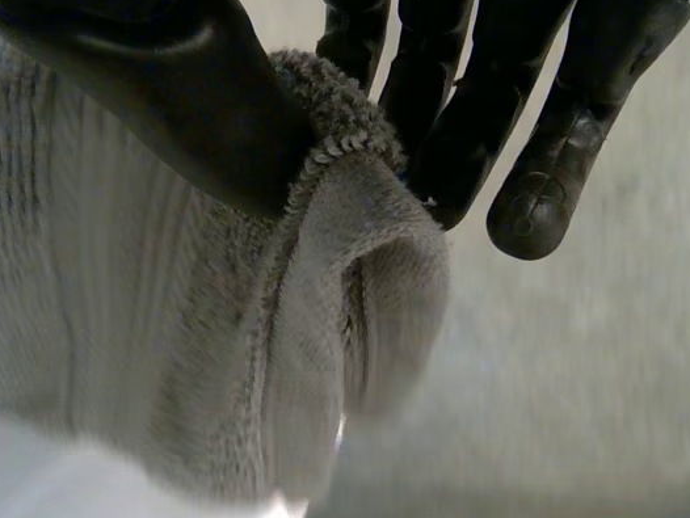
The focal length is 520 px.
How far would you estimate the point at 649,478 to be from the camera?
70.4cm

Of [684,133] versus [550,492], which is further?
[550,492]

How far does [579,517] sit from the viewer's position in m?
0.763

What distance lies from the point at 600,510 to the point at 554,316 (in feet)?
1.089

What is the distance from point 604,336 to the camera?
2.135 feet

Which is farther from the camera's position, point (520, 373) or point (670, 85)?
point (520, 373)

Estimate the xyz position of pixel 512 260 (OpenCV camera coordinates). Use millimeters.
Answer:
(214, 2, 651)

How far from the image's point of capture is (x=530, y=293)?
66.0cm

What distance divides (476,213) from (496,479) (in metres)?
0.424

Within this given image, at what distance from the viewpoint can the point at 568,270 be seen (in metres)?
0.633

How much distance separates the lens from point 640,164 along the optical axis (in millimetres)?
566

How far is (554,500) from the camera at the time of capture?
0.767 meters

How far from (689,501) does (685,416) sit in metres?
0.146

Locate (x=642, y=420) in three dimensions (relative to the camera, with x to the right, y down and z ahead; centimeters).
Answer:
(40.2, 21.8, 67.7)

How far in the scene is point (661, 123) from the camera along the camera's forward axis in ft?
1.786

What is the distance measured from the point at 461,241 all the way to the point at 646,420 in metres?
0.351

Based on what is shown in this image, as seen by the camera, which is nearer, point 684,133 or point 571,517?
point 684,133
